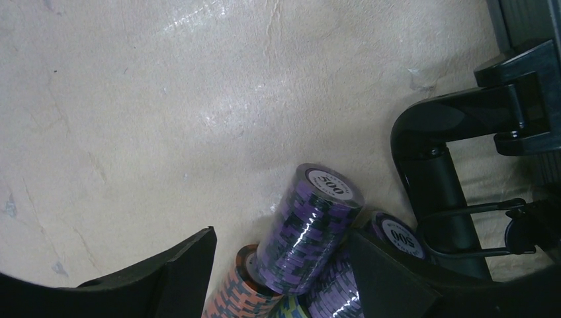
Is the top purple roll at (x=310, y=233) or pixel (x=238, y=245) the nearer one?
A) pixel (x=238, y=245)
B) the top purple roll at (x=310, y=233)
B
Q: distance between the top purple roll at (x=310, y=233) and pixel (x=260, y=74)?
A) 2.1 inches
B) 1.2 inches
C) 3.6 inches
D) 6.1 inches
C
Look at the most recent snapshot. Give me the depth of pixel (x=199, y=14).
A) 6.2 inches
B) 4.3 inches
A
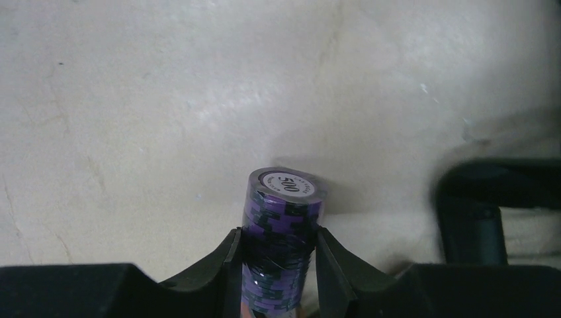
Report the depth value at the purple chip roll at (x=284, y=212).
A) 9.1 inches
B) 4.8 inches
B
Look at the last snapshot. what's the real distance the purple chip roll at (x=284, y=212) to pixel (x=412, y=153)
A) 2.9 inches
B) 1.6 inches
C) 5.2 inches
A
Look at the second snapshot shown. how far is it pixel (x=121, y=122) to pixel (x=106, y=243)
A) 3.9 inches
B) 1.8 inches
A
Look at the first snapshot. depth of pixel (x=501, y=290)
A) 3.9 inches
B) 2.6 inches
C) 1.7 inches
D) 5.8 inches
C
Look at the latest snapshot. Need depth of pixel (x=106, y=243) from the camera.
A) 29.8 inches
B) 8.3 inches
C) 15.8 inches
B
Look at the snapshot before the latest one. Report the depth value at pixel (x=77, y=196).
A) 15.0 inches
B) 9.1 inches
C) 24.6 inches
B
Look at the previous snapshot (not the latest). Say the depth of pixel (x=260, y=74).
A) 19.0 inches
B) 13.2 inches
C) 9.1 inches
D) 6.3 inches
D
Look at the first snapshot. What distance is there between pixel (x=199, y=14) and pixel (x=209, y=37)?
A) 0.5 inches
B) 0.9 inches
A
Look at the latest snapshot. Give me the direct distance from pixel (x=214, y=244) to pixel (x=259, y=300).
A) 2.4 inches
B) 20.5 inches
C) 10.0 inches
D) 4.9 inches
A
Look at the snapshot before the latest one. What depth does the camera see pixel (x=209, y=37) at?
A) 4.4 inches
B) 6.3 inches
B
